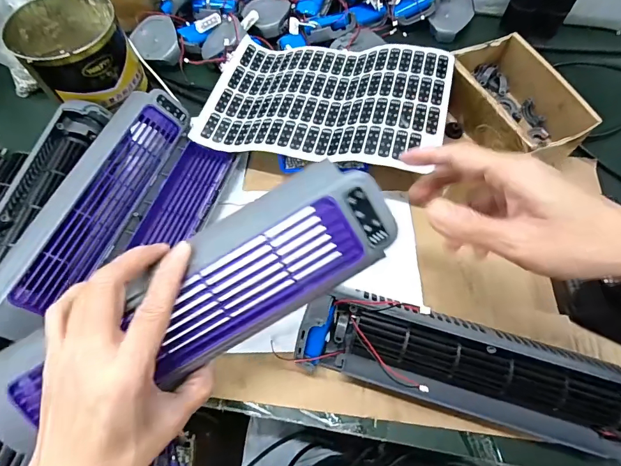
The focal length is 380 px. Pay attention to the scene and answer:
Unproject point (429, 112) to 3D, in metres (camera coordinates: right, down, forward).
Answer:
(0.133, -0.136, 0.418)

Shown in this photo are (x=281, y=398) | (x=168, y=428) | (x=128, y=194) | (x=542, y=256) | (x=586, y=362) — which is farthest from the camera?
(x=128, y=194)

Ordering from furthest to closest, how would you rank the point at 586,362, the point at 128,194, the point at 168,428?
the point at 128,194, the point at 586,362, the point at 168,428

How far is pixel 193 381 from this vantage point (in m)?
0.274

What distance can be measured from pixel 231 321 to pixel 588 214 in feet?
0.729

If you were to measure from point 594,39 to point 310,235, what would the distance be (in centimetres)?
66.8

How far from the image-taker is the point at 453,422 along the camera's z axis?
0.356 m

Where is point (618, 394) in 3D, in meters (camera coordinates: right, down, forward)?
(0.245, 0.127, 0.305)

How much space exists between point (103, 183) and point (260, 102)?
0.205 metres

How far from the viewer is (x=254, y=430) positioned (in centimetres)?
54.2

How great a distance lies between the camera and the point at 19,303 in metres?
0.356

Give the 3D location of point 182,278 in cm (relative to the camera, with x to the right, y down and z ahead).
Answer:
(-7.9, 2.8, 24.2)

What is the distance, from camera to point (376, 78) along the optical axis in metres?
0.448

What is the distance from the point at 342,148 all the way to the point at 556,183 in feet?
0.782

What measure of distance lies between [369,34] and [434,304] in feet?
1.269

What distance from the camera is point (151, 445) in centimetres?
23.8

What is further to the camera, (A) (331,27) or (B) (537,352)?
(A) (331,27)

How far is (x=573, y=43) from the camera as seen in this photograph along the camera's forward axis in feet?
2.002

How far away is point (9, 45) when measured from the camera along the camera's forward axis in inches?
16.84

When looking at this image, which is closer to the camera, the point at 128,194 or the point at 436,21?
the point at 128,194

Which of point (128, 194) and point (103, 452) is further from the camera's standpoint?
point (128, 194)

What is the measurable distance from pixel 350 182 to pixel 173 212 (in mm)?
279

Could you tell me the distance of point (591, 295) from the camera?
10.03 inches
